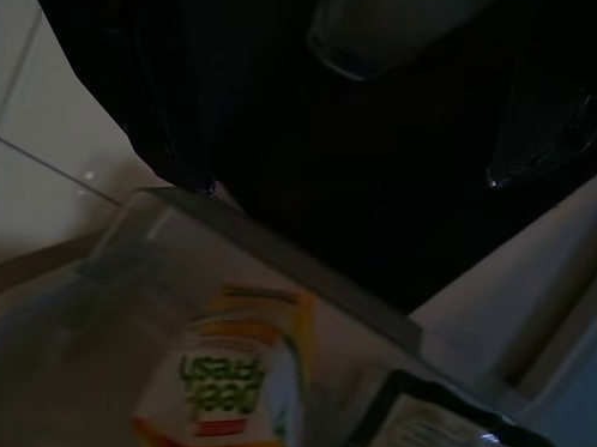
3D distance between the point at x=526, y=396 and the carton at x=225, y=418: 640 mm
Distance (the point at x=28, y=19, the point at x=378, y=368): 684 mm
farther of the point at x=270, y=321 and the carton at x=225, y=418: the point at x=270, y=321
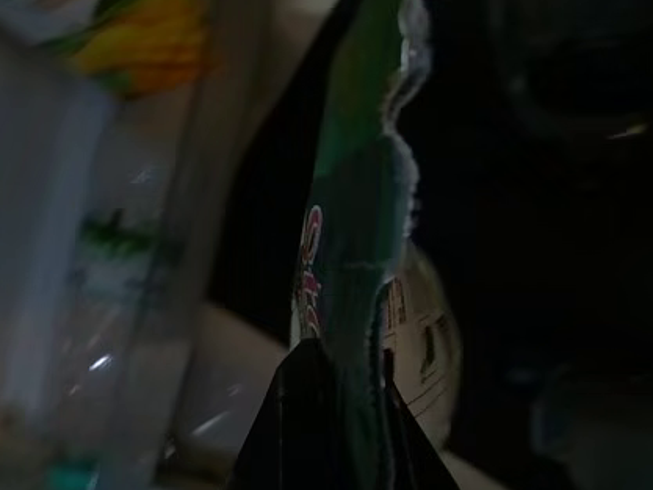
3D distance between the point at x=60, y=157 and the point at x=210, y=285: 350 mm
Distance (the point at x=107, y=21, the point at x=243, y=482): 313 mm
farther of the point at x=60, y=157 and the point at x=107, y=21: the point at x=60, y=157
